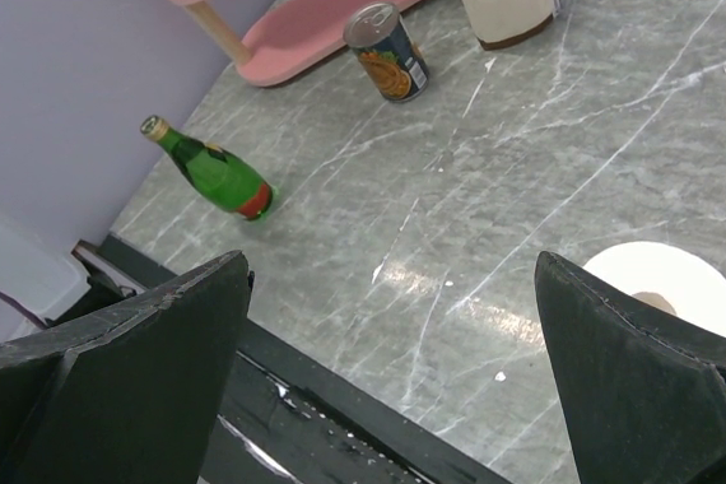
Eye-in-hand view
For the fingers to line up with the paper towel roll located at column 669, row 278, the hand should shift 183 millimetres right.
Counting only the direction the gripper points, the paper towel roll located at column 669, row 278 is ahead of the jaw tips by 98 millimetres.
